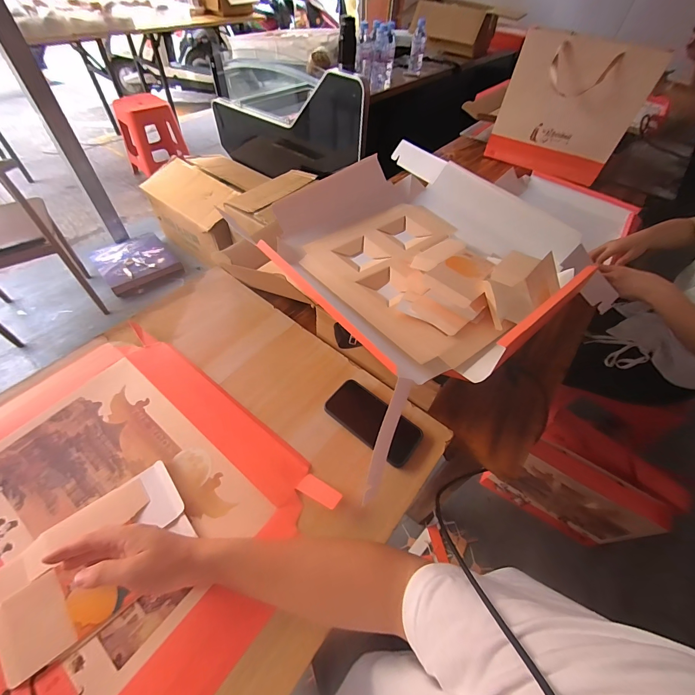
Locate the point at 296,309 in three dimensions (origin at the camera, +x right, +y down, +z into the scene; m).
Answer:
(-0.108, -0.081, 0.709)

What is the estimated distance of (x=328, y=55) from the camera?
60.18 inches

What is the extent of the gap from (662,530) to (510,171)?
3.909 ft

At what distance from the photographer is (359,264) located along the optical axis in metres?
0.658

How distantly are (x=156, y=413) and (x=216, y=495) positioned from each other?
0.538 ft

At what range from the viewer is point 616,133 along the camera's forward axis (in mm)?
1047

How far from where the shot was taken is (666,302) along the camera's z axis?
72.3 cm

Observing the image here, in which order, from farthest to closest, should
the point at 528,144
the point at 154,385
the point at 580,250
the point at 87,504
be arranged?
the point at 528,144 > the point at 580,250 > the point at 154,385 > the point at 87,504

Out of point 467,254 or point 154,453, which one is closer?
point 154,453

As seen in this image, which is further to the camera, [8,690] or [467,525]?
[467,525]

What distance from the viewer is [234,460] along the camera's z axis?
49.1 cm

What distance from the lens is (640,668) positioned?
20.0 centimetres

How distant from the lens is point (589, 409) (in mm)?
1230

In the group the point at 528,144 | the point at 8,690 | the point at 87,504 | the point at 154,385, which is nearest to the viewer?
the point at 8,690

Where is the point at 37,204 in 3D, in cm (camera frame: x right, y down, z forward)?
(-133.6, -61.5, 142.4)

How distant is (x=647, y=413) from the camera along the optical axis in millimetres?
1053

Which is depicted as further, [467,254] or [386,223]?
[386,223]

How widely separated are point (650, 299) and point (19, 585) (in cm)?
119.1

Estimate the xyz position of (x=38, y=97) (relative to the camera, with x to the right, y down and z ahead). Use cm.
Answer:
(-126.8, -102.8, 135.7)

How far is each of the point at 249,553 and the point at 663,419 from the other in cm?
131.1

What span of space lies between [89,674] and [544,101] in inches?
62.91

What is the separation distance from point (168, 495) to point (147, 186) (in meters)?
1.880

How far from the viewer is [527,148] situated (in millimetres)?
1191
